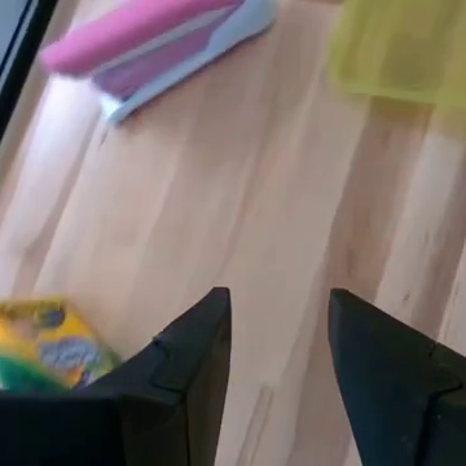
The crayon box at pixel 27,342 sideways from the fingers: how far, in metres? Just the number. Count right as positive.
-0.158

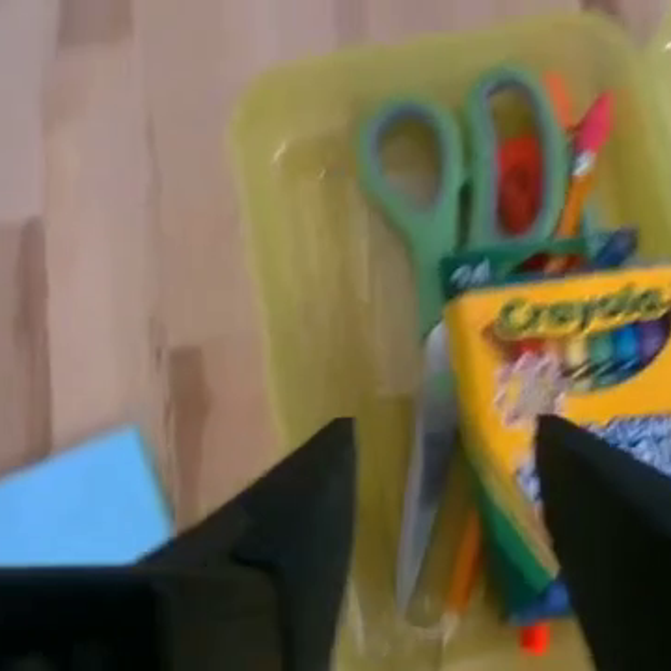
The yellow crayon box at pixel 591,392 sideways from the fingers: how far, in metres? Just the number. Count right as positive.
0.048

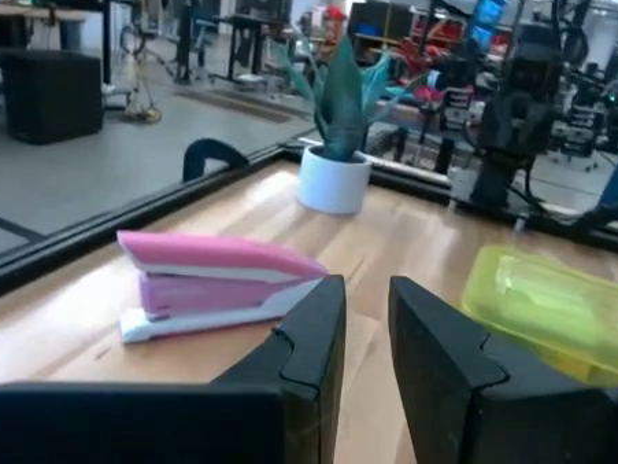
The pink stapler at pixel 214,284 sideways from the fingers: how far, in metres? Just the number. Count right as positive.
-0.100

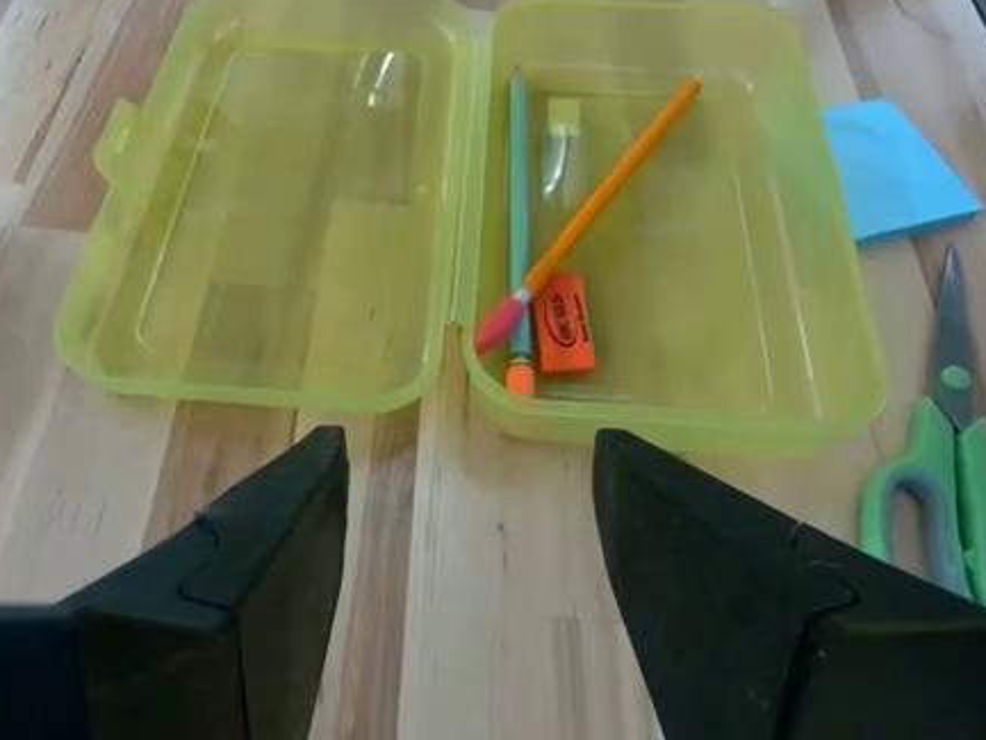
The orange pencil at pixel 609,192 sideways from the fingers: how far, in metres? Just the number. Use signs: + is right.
0.071

